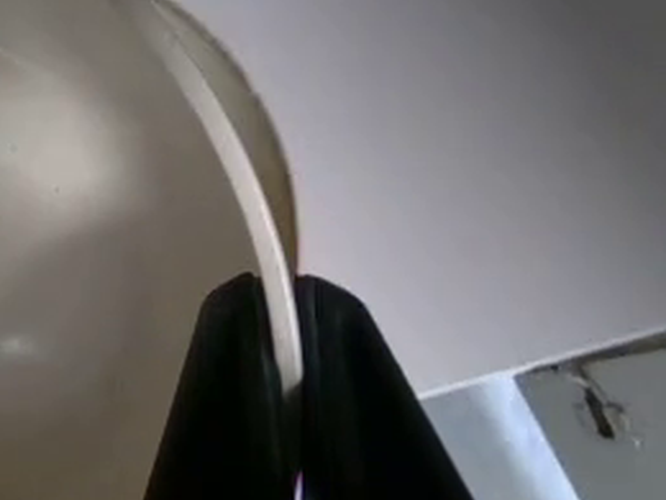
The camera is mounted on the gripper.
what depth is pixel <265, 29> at 21.8 cm
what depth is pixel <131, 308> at 17.2 cm
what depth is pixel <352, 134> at 21.8 cm
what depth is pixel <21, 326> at 17.6 cm
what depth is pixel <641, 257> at 22.2 cm
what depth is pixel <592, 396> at 42.2 cm
